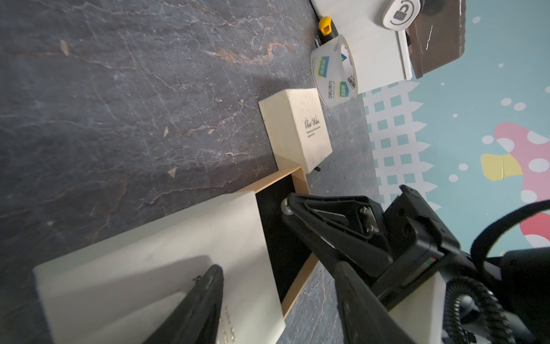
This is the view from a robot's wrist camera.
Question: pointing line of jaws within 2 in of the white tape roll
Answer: Nope.

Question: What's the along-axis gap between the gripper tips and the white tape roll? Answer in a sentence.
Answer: That'd be 11.1 in.

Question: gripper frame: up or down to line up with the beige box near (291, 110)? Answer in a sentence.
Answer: Shift up.

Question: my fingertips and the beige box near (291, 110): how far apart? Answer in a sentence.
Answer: I'd put it at 5.2 in.

